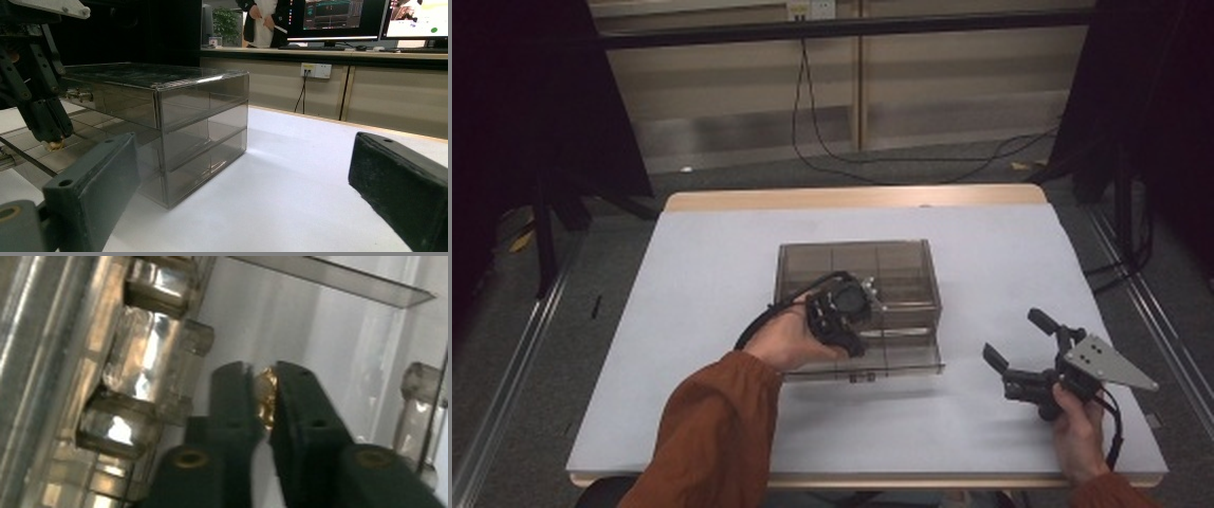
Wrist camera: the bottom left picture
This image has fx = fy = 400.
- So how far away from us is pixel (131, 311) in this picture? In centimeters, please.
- roughly 6.6 cm
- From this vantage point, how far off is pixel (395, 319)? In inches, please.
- roughly 6.0 in
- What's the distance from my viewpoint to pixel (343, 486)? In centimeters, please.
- roughly 6.8 cm
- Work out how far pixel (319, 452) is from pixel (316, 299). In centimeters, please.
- roughly 9.1 cm
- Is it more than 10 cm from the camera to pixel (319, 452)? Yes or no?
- no
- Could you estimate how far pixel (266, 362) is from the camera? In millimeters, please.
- roughly 150 mm
